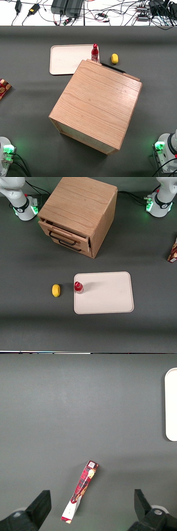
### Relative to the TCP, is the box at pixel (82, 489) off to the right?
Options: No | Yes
No

